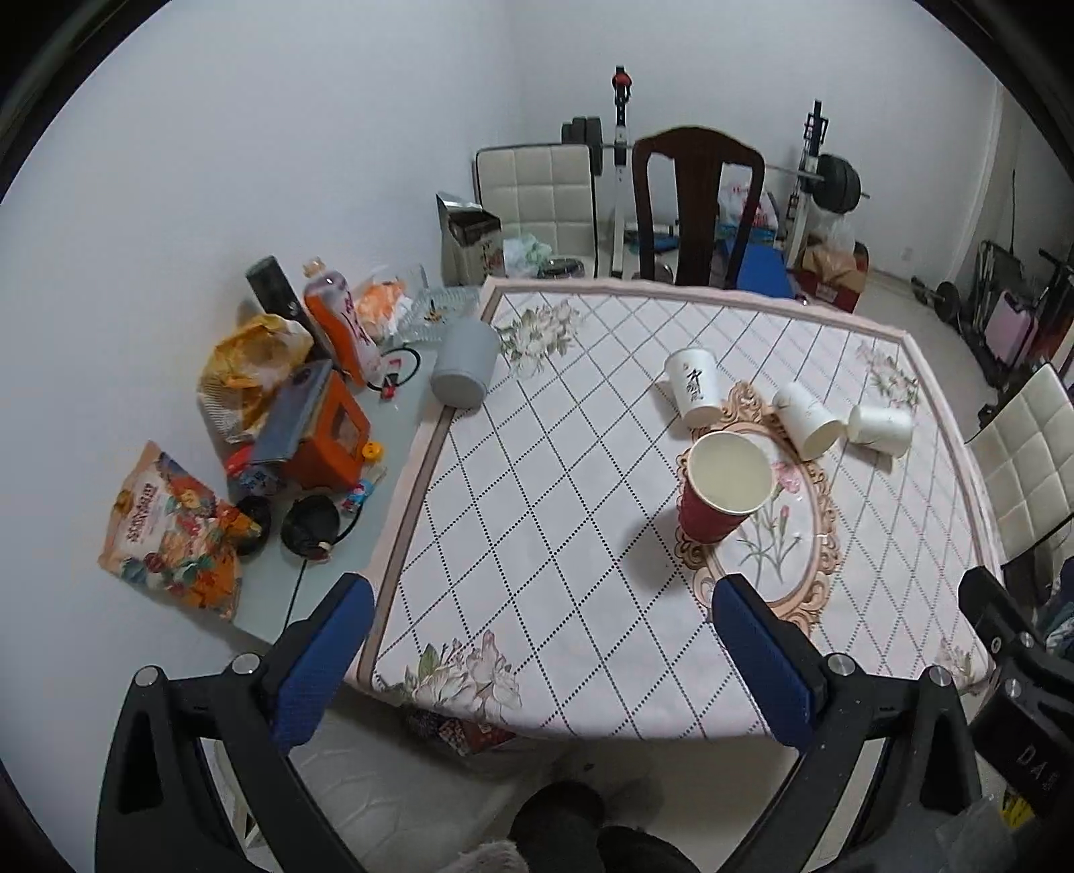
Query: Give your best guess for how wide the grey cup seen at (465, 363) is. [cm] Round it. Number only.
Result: 8
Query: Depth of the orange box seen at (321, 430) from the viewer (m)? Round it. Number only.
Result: 0.44
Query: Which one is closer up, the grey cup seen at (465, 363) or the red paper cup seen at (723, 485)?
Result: red paper cup
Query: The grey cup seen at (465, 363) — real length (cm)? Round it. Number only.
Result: 13
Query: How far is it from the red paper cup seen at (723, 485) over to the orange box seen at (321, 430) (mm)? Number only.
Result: 438
